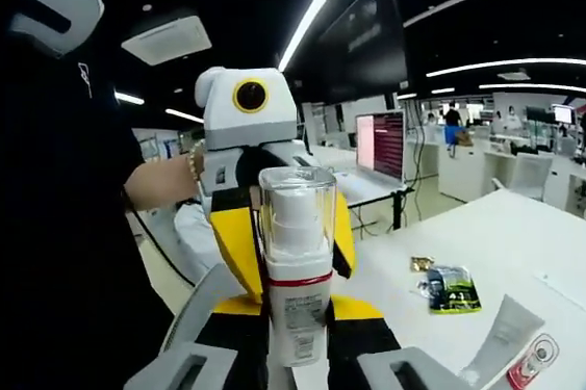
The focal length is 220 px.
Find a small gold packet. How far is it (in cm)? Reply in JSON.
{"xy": [421, 264], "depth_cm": 47.4}
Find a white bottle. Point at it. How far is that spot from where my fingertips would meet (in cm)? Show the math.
Where the fingertips would meet: pixel (319, 283), depth: about 12.8 cm
White bottle: pixel (299, 193), depth: about 7.1 cm
Ahead = object depth - fingertip depth = 7.1 - 12.8 = -5.7 cm
Right of the fingertips: about -1.2 cm
Down from the fingertips: about -5.5 cm
Straight-line distance = sqrt(ahead^2 + right^2 + down^2) = sqrt((-5.7)^2 + (-1.2)^2 + (-5.5)^2) = 8.0 cm
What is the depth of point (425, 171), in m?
3.516
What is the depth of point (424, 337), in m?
0.277
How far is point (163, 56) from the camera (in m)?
2.013
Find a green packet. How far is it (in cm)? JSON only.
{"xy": [453, 295], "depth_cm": 34.0}
